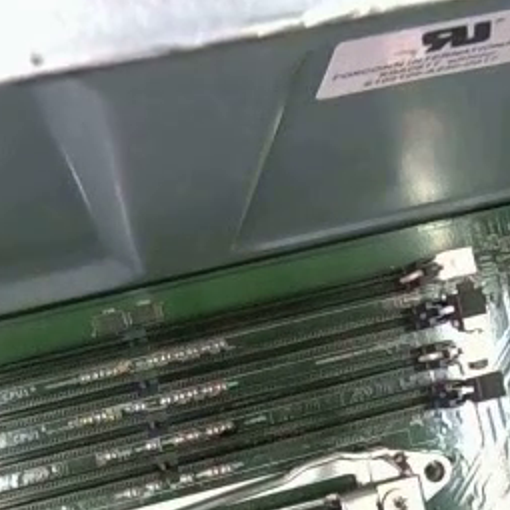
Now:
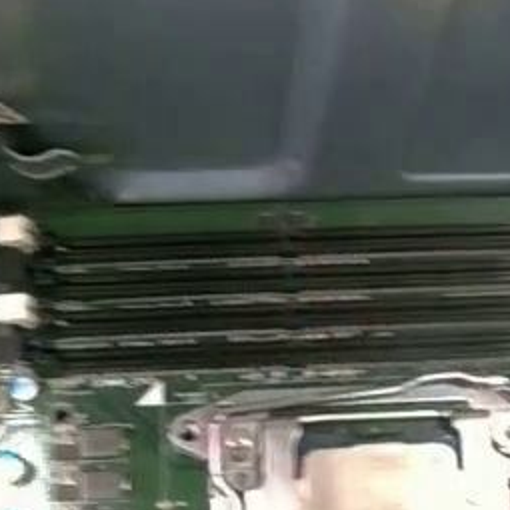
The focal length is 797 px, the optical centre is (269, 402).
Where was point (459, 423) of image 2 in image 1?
[347, 505]
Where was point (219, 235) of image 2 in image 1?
[60, 348]
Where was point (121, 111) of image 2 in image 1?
out of view
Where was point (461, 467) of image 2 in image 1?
out of view
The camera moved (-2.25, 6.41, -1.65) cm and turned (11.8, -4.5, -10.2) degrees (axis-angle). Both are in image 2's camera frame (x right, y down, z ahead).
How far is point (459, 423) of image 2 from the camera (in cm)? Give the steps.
Match in image 1: (347, 505)
Lens distortion: small
With the camera's turn undone = (347, 505) rotated by (-11.8, 4.5, 10.2) degrees = (380, 699)
Disparity in y = 699 − 423 = 276 px
Pixels from centre = 699 − 402 = 297 px
Depth = (focal length × move down − pixels from centre × move ahead) / disparity = (797 × 6.41 − 297 × (-1.65)) / 276 = (5108.77 − (-490.05)) / 276 = 5598.82 / 276 = 20.3 cm
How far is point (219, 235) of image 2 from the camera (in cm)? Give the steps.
Match in image 1: (60, 348)
Lens distortion: small
With the camera's turn undone = (60, 348) rotated by (-11.8, 4.5, 10.2) degrees = (123, 481)
Disparity in y = 481 − 235 = 246 px
Pixels from centre = 481 − 402 = 79 px
Depth = (focal length × move down − pixels from centre × move ahead) / disparity = (797 × 6.41 − 79 × (-1.65)) / 246 = (5108.77 − (-130.35)) / 246 = 5239.12 / 246 = 21.3 cm
